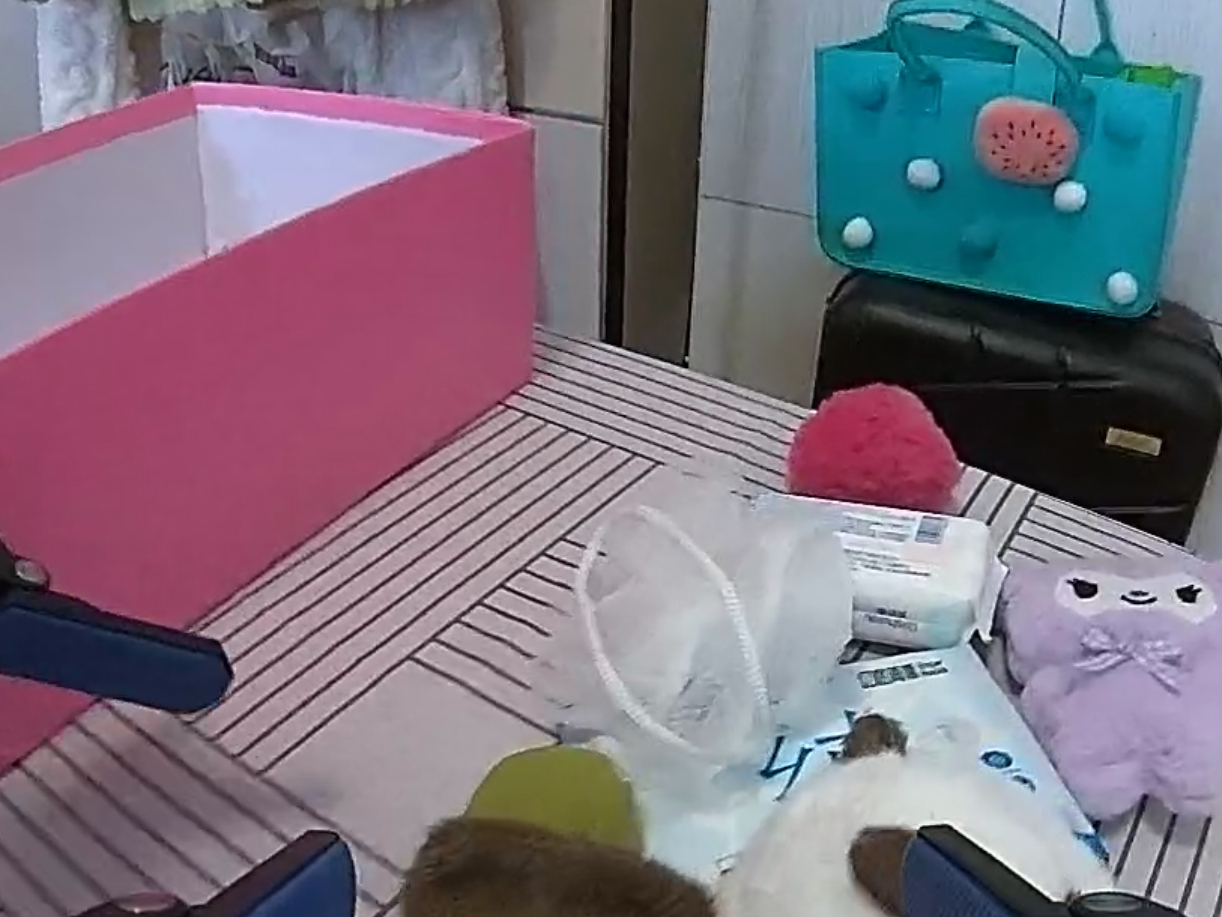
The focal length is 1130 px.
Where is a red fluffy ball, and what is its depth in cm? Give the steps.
Location: (875, 451)
Edge pixels: (795, 434), (956, 454)
Span in the image = sqrt((956 - 795)^2 + (454 - 434)^2) = 162 px
Real span: about 5.6 cm
Depth = focal length * real span / span in the image = 1130 * 5.6 / 162 = 39.1 cm
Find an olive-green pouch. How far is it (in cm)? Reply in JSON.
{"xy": [552, 805], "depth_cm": 23.2}
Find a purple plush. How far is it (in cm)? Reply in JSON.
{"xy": [1138, 669], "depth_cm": 27.2}
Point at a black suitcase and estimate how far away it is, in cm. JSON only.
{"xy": [1018, 399], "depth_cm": 85.6}
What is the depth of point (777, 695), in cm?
25.5
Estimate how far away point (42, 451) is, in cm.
25.5
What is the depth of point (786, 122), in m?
1.044
